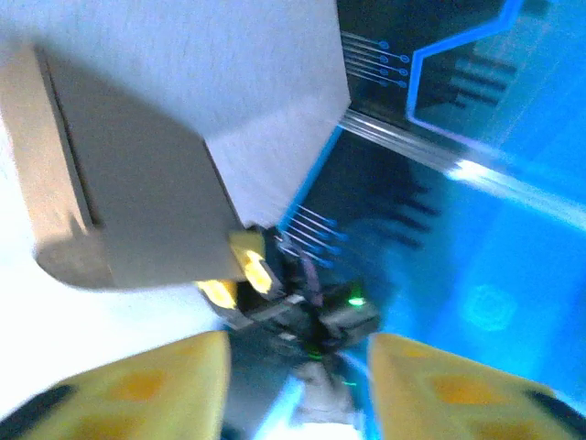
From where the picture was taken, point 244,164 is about 566 mm away.
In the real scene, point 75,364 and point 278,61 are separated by 486 mm, point to point.
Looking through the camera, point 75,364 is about 450 mm away.
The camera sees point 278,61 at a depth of 504 mm.
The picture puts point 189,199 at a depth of 302 mm.
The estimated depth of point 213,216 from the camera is 328 mm.
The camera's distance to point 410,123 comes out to 794 mm.
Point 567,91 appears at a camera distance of 495 mm.
